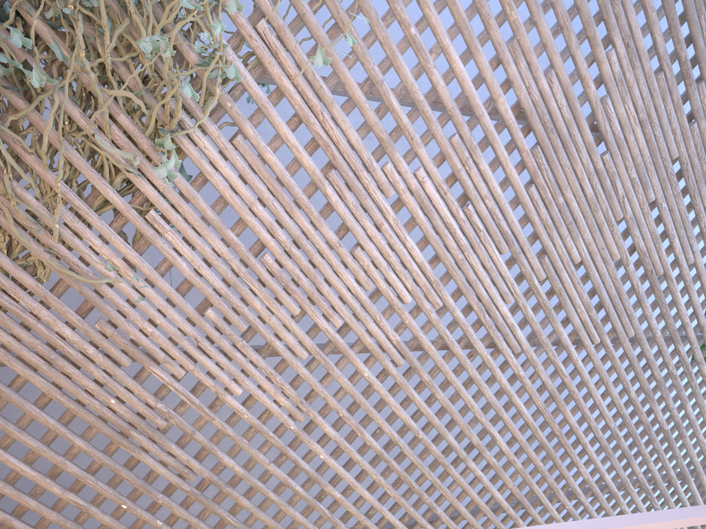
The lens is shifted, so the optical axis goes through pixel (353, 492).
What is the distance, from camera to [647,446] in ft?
9.55

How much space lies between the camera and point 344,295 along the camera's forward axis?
1.86 m

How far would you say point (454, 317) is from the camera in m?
2.08

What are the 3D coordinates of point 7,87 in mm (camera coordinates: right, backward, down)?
(-791, -1298, -926)

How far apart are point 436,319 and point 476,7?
35.3 inches

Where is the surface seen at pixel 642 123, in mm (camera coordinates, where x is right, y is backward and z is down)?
(1062, -2078, -1352)

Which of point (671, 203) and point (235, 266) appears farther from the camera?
point (671, 203)

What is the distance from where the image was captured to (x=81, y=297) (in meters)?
2.77

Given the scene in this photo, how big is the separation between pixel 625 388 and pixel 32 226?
237cm

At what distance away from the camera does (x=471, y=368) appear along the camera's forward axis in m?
2.18

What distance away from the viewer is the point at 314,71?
157cm

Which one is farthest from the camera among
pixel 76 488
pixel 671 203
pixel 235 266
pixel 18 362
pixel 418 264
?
pixel 671 203

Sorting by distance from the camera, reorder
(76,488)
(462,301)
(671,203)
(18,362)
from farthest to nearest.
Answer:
1. (462,301)
2. (671,203)
3. (76,488)
4. (18,362)

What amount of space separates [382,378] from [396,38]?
6.22 feet

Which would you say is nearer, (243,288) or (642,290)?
(243,288)

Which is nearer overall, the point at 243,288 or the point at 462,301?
the point at 243,288

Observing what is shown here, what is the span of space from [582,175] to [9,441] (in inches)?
83.7

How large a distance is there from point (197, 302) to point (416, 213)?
150cm

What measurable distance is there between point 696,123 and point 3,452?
272 cm

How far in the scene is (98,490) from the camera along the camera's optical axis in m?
1.77

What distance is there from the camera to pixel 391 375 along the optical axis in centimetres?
206

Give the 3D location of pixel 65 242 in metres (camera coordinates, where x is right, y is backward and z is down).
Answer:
(-0.77, -1.52, -0.67)

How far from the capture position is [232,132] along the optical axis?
2694 mm
